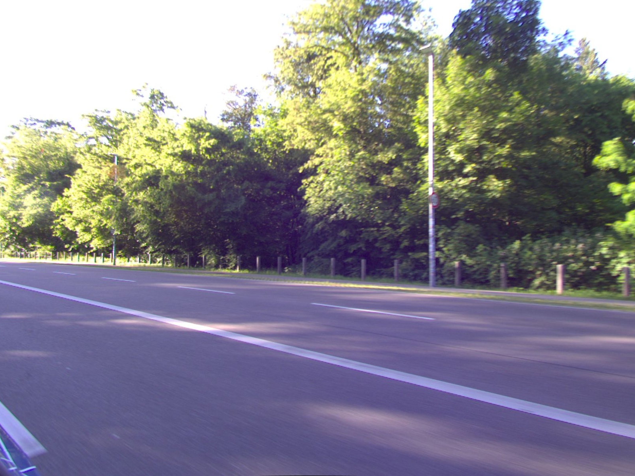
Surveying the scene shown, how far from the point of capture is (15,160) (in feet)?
141

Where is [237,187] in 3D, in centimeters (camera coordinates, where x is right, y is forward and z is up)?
(-454, 2233, 276)

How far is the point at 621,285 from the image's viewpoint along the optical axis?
12.1 meters

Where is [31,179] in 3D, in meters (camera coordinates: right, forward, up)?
(-31.97, 43.69, 6.38)

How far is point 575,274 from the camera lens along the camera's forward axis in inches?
506

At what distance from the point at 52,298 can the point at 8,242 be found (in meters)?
48.7

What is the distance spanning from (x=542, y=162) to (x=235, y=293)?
1539cm

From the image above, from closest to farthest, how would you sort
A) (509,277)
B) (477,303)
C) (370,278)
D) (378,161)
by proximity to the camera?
(477,303)
(509,277)
(370,278)
(378,161)

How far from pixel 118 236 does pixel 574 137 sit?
3192cm

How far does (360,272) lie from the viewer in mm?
18094

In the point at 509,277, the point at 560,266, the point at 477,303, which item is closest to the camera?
the point at 477,303

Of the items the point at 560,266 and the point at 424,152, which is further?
the point at 424,152

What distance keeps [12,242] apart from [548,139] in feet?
186

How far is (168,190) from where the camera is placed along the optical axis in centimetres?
2071

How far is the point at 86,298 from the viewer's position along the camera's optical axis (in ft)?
34.2

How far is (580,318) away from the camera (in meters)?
7.11

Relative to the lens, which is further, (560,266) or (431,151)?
(431,151)

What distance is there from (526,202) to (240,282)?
11936 mm

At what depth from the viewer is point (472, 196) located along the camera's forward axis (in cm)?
1471

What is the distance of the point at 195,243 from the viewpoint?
28.0m

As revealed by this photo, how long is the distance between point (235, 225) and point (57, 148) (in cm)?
3837

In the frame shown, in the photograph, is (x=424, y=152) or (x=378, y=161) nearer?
(x=424, y=152)

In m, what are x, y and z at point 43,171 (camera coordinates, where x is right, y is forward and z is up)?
(-30.52, 43.56, 7.26)
